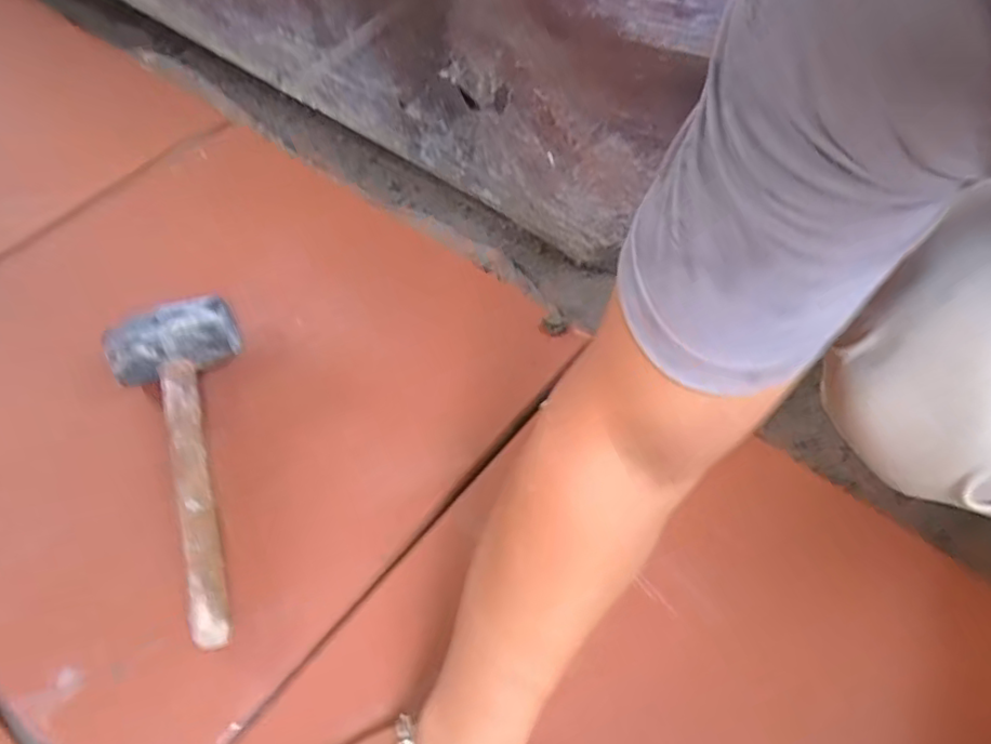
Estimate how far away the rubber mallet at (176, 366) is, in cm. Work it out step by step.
Endpoints: (131, 316), (228, 640)
True span ≈ 25.4 cm
Span in the image = √((228 - 131)² + (640 - 316)²) = 338 px
Focal length ≈ 680 px
Distance from the camera = focal length · true span / span in the image = 680 · 25.4 / 338 = 51.1 cm
